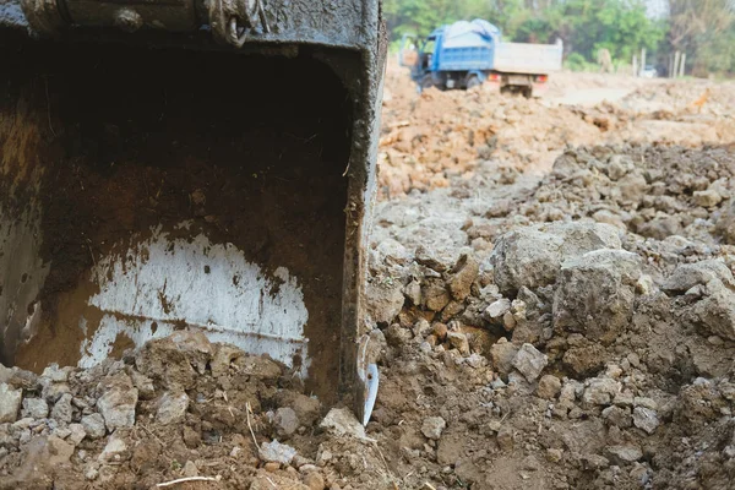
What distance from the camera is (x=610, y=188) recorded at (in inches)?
211

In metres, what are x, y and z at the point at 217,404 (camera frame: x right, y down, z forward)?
(-0.46, 0.49, 2.29)

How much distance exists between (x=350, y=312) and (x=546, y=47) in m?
13.8

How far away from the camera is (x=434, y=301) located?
9.84 feet

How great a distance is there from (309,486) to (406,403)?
0.60 m

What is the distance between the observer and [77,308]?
2.70m

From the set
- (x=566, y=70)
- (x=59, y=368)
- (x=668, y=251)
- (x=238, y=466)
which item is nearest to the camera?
(x=238, y=466)

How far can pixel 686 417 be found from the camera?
2209mm

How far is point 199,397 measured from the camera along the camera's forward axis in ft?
7.63

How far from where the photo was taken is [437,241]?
471 cm

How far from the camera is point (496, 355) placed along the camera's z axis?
2.74 metres

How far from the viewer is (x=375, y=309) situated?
292cm

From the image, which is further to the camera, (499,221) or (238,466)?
(499,221)

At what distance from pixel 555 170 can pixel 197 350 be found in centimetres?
422

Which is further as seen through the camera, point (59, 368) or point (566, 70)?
point (566, 70)

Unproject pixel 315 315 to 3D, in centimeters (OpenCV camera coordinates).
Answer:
(-18, 25, 261)

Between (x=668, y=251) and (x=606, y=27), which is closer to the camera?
(x=668, y=251)

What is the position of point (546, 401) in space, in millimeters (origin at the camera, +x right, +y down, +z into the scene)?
(609, 530, 2508)

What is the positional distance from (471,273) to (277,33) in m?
1.41

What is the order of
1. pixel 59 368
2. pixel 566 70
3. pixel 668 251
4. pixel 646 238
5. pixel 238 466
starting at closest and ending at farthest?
pixel 238 466 → pixel 59 368 → pixel 668 251 → pixel 646 238 → pixel 566 70

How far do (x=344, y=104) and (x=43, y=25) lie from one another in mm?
972

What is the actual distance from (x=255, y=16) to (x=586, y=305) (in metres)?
1.57

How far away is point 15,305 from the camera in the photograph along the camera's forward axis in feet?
8.47
